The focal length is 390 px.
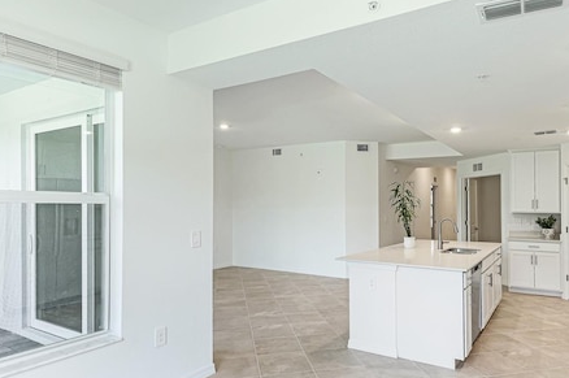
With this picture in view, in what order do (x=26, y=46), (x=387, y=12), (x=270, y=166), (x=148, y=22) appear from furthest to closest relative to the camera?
(x=270, y=166), (x=148, y=22), (x=26, y=46), (x=387, y=12)

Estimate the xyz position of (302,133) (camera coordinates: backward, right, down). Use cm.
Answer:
(-661, 32, -93)

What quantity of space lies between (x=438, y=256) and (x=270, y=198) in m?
4.81

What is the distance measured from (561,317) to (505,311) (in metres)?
0.62

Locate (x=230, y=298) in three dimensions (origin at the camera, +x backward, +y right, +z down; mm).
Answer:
(-5817, -778, 1626)

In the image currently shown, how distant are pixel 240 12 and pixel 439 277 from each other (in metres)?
2.51

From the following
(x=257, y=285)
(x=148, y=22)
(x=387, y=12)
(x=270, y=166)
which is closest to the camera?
(x=387, y=12)

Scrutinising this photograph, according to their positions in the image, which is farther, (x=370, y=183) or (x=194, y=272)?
(x=370, y=183)

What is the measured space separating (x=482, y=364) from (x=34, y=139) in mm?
3650

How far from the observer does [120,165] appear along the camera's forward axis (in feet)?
8.74

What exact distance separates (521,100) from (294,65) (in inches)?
85.6

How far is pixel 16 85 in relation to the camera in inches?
93.4

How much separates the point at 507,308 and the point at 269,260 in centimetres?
463

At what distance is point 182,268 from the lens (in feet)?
9.69

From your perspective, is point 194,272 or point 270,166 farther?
point 270,166

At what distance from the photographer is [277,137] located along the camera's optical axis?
7017 millimetres

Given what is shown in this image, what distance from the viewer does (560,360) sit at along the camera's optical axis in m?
3.09

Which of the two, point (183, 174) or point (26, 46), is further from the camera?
point (183, 174)

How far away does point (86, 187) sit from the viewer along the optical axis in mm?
2626

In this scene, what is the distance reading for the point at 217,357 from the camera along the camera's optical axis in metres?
3.49

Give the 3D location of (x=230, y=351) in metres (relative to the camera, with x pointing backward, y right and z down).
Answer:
(-3.65, -0.49, 1.53)

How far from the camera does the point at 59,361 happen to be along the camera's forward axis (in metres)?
2.30

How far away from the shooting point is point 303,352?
3551 mm
